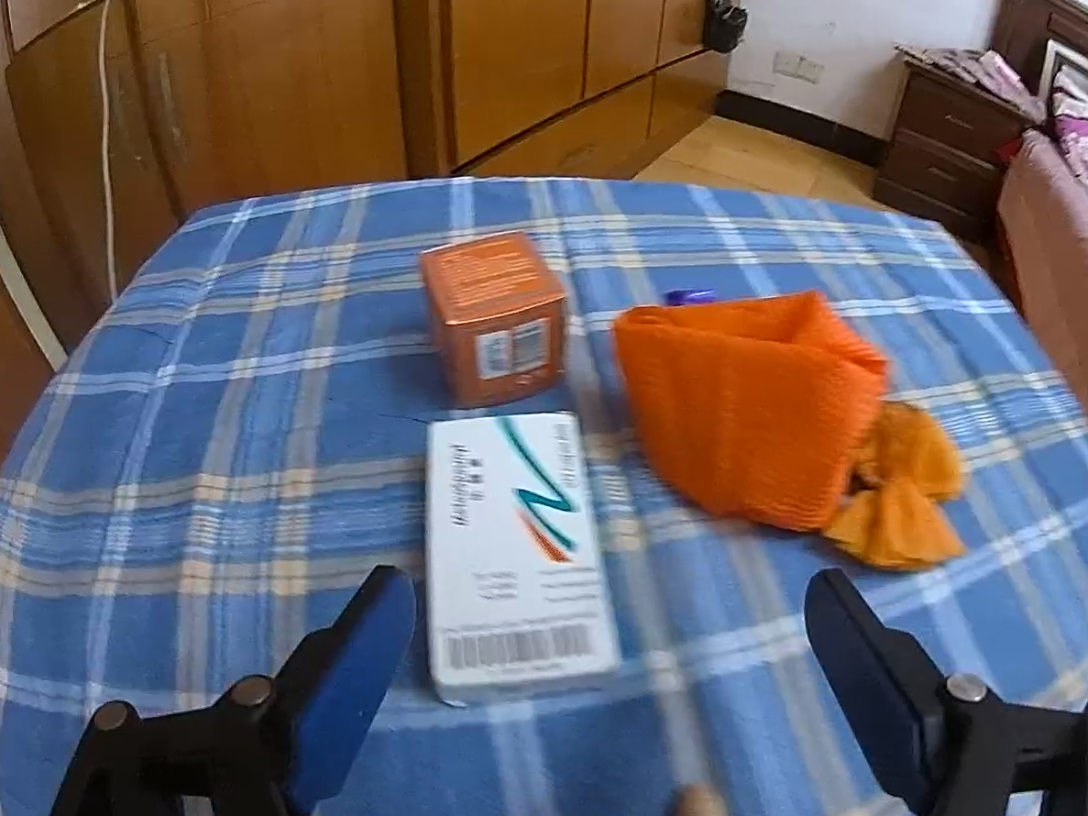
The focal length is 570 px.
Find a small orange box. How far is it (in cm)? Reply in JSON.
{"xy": [496, 304], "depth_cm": 18.7}
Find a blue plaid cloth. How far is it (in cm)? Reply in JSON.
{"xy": [196, 495], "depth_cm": 17.0}
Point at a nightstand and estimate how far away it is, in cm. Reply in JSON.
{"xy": [939, 172], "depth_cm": 146.7}
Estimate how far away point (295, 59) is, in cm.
50.0
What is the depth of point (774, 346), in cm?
16.2
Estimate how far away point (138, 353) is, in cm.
20.8
